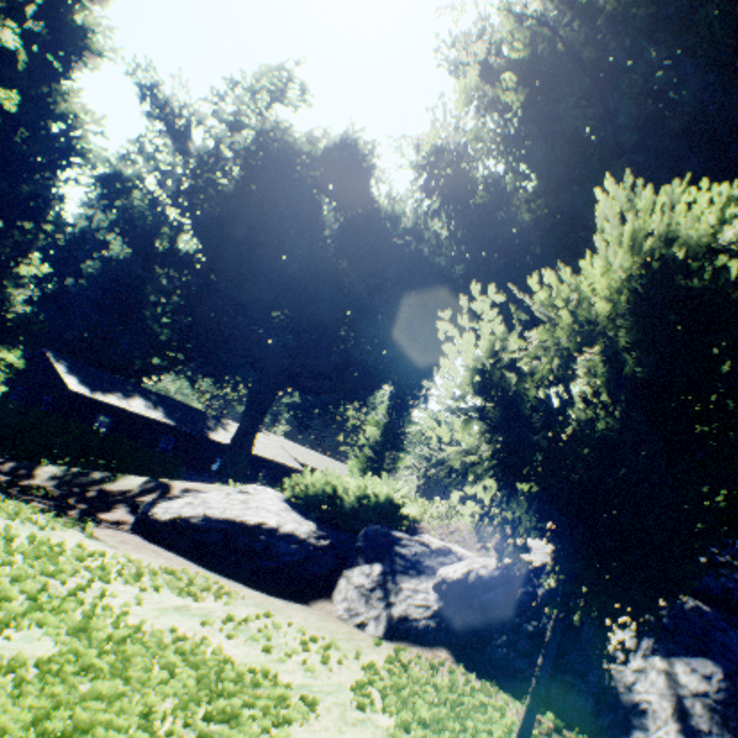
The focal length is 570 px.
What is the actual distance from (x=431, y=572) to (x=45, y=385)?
4190 centimetres

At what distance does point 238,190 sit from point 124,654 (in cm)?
3714

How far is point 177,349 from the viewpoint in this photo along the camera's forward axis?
140 ft

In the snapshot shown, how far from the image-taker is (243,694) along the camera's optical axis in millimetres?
4385

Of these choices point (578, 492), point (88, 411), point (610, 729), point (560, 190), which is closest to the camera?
point (578, 492)

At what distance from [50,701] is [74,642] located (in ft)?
3.72

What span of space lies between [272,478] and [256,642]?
49.0 m

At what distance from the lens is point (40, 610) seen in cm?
507

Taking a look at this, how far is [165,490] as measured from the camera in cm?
1297

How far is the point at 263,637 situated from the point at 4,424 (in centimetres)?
1919

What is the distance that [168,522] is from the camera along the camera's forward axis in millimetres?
10061

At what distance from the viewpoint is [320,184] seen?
3812 centimetres

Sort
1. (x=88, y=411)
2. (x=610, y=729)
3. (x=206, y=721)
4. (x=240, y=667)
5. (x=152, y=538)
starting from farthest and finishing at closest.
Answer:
(x=88, y=411), (x=152, y=538), (x=610, y=729), (x=240, y=667), (x=206, y=721)

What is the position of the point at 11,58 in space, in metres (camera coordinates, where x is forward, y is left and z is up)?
(26.60, 13.81, 12.05)

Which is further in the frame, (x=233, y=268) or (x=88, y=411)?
(x=88, y=411)

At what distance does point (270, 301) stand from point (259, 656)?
114ft

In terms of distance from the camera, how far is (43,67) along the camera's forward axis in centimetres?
2898

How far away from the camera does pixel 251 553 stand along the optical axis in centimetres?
907

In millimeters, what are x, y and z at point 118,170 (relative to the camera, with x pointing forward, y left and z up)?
(40898, 15479, 12277)

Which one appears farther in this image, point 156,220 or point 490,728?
point 156,220

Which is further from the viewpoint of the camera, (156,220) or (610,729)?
(156,220)

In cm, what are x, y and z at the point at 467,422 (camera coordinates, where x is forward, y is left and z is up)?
(427, -76, -42)

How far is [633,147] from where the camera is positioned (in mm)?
21704
